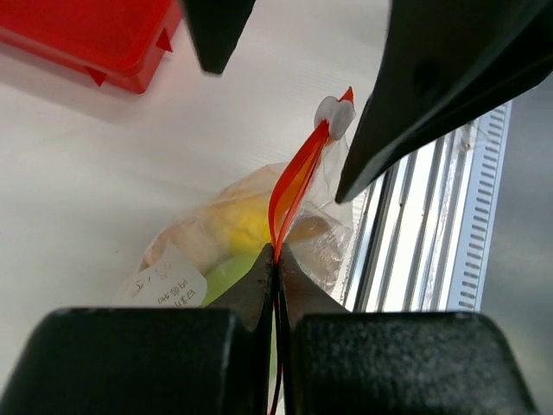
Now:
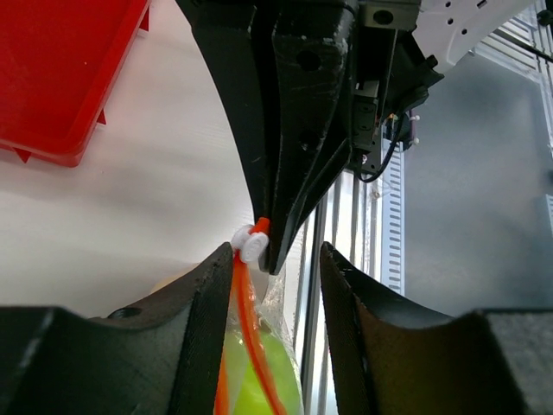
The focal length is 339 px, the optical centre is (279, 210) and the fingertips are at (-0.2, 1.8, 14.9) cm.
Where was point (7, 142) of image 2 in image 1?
[75, 58]
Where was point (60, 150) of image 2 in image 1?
[123, 67]
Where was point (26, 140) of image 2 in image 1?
[91, 56]
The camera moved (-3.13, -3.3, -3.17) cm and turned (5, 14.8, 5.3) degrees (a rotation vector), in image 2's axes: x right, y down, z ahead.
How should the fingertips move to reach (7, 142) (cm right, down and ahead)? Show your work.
Same point in image 1: (75, 58)
Lens distortion: small
Corrected for the turn = (75, 58) rotated by (-5, -14.8, -5.3) degrees = (-74, 90)
Disparity in x = -74 - 7 = -81 px
Pixels from centre = -74 - 279 = -353 px
Depth = (focal length · move right - pixels from centre · move ahead) / disparity = (339 · (-3.13) - (-353) · (-3.17)) / (-81) = (-1061.07 - 1119.01) / (-81) = -2180.08 / (-81) = 26.9 cm
Right of the camera ≈ -21.9 cm
Down from the camera ≈ -5.5 cm
From the fingertips = (right, down, depth) - fingertips = (-21.9, -5.5, 26.9) - (-0.2, 1.8, 14.9) = (-21.7, -7.3, 12.0) cm
Is that point where the fingertips would close? no
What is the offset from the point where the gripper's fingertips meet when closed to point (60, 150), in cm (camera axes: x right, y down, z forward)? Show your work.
Same point in image 1: (123, 67)
Lens distortion: small
Corrected for the turn = (123, 67) rotated by (-5, -14.8, -5.3) degrees = (-6, 100)
Disparity in x = -6 - 60 = -66 px
Pixels from centre = -6 - 279 = -285 px
Depth = (focal length · move right - pixels from centre · move ahead) / disparity = (339 · (-3.13) - (-285) · (-3.17)) / (-66) = (-1061.07 - 903.45) / (-66) = -1964.52 / (-66) = 29.8 cm
Right of the camera ≈ -19.5 cm
Down from the camera ≈ -5.3 cm
From the fingertips = (right, down, depth) - fingertips = (-19.5, -5.3, 29.8) - (-0.2, 1.8, 14.9) = (-19.3, -7.1, 14.9) cm
Is that point where the fingertips would close? no
